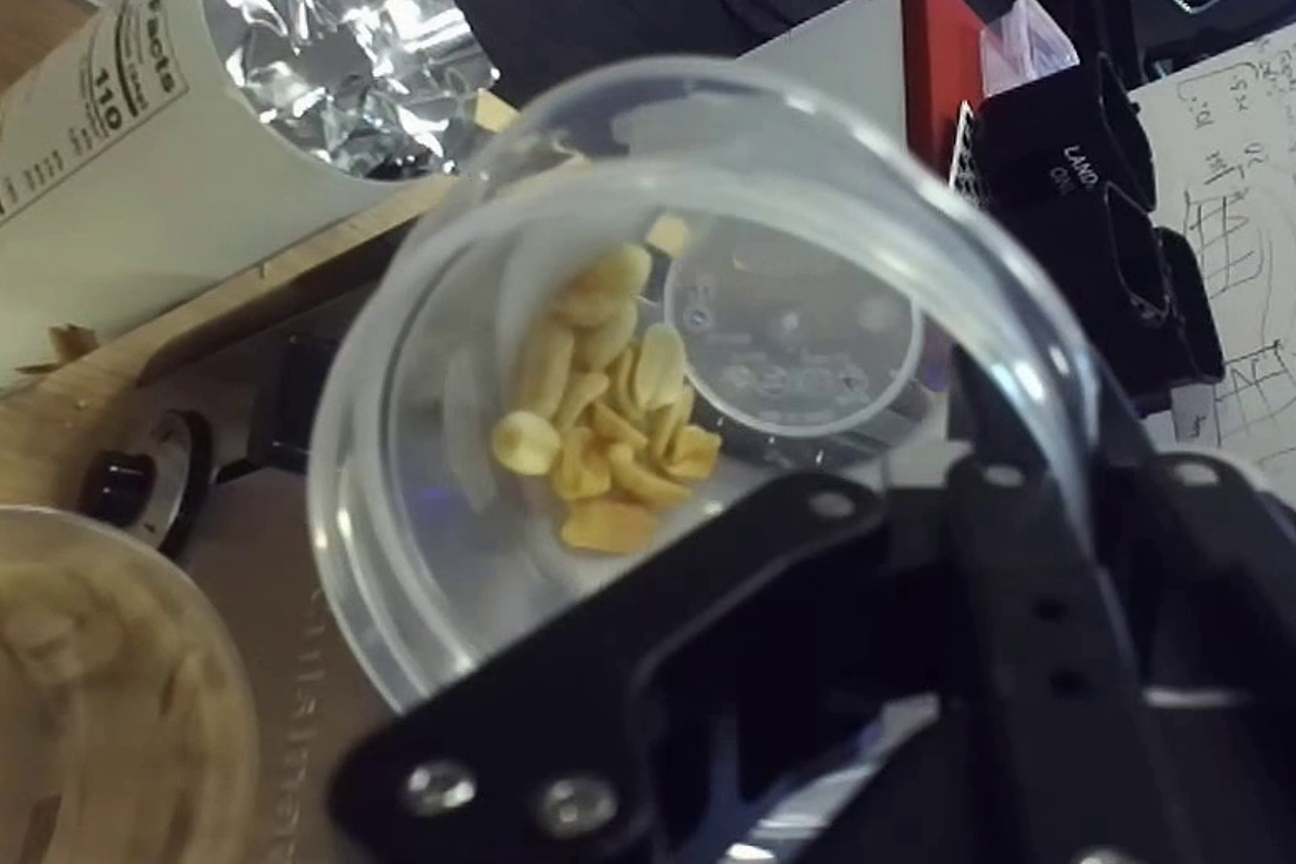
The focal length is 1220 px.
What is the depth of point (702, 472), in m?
0.173
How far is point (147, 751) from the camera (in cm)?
20.6
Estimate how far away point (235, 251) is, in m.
0.273
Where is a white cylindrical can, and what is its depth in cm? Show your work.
Pixel: (118, 186)
Edges: (2, 95), (157, 315)
Size in the image = √((157 - 2)² + (315 - 95)²) = 269 px
Actual size ≈ 6.0 cm
Depth = focal length · actual size / size in the image = 1220 · 6.0 / 269 = 27.2 cm
